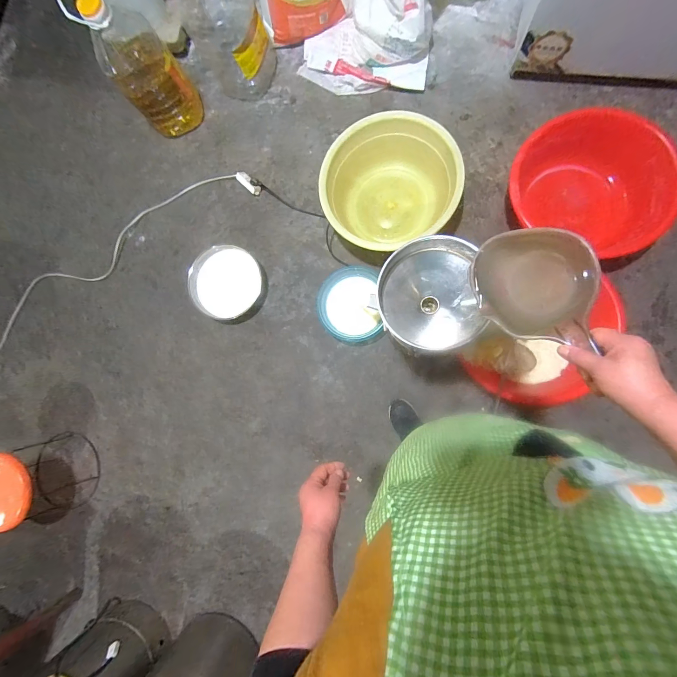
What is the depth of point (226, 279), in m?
1.32
